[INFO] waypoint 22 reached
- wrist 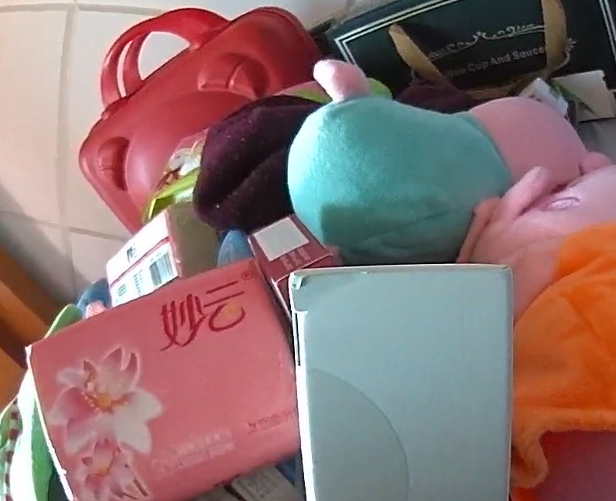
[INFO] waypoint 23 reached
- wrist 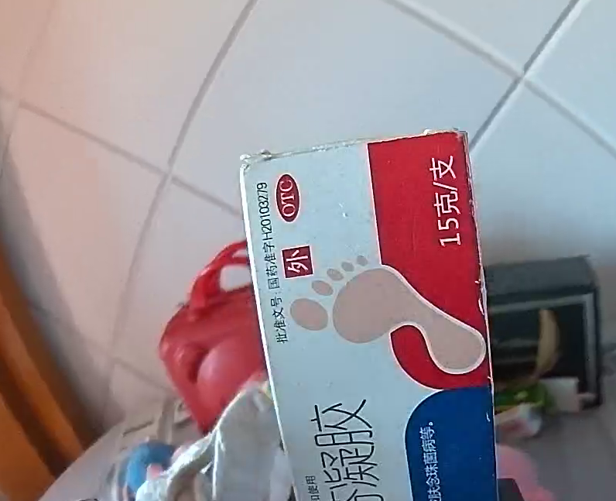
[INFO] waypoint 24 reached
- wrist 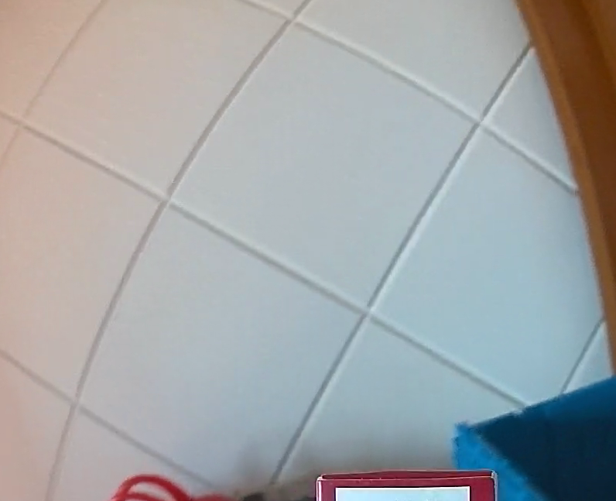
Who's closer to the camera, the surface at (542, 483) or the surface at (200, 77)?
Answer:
The surface at (542, 483).
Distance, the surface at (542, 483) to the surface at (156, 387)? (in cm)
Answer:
67.6 cm.
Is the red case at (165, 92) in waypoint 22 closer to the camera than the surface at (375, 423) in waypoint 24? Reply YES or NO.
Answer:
YES.
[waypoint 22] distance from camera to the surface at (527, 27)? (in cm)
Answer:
38.0 cm.
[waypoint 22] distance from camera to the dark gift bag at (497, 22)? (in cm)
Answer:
38.8 cm.
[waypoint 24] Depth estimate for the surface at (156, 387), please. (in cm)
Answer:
83.7 cm.
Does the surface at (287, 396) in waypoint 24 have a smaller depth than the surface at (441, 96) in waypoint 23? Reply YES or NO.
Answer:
NO.
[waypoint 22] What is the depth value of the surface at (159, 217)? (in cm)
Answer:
36.4 cm.
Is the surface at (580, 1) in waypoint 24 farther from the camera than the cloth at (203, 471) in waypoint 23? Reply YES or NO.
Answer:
YES.
